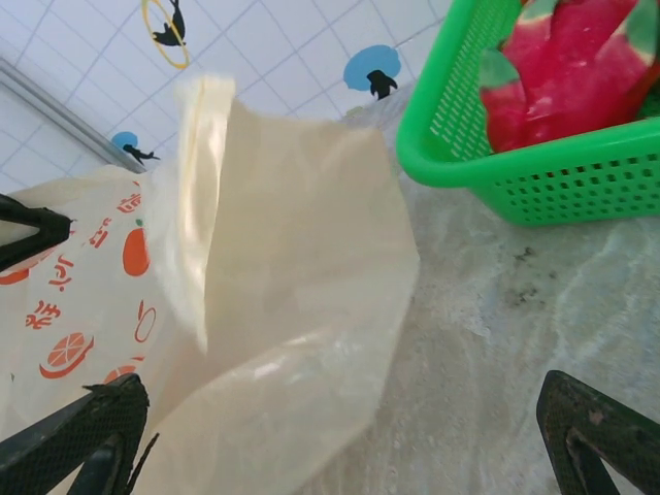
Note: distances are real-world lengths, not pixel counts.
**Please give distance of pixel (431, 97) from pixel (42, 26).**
68.9 cm.

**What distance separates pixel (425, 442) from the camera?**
24.1 cm.

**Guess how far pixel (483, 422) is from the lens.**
22.8 cm.

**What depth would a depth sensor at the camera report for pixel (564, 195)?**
22.9 cm.

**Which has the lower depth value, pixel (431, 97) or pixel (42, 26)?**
Pixel (431, 97).

